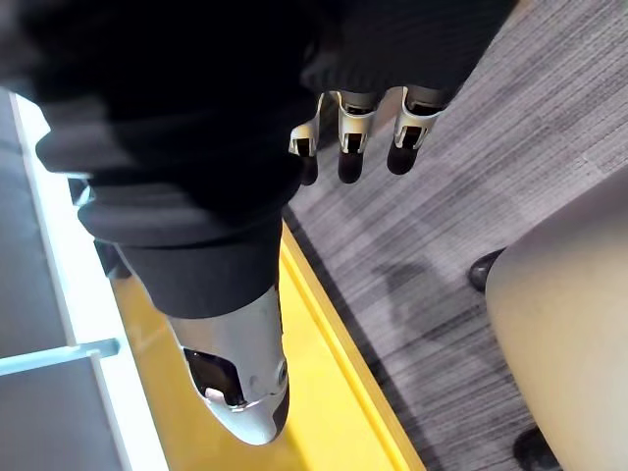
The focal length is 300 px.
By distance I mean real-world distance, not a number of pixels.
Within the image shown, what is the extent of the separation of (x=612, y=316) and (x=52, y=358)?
1149 mm

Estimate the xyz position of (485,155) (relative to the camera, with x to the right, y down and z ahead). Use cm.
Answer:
(34.3, -17.4, 57.0)

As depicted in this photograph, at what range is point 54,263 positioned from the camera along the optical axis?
101.1 centimetres

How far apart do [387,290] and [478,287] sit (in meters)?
0.172

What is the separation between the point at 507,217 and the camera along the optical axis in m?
0.544

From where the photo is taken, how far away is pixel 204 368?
0.082 m

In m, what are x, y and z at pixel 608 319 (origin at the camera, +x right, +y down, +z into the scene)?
(0.118, 0.029, 0.114)

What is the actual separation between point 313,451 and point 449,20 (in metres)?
0.526

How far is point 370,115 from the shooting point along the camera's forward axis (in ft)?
0.521

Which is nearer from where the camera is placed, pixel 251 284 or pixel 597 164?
pixel 251 284

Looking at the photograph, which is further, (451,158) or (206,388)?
(451,158)

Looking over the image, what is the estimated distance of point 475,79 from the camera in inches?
23.21

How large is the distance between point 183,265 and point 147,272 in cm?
1.2

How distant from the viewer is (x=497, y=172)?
0.558 m

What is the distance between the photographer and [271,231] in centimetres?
7.2

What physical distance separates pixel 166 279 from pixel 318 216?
2.216 feet

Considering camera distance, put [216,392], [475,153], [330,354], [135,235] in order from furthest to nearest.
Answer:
[475,153], [330,354], [216,392], [135,235]

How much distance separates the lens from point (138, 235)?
2.38 inches

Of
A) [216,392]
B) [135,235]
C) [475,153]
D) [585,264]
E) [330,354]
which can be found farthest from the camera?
[475,153]

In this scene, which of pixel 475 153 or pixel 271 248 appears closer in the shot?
pixel 271 248

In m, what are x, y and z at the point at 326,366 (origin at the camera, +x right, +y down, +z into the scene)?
(0.031, 0.184, 0.452)

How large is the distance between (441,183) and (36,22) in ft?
2.137

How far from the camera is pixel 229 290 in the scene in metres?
0.071
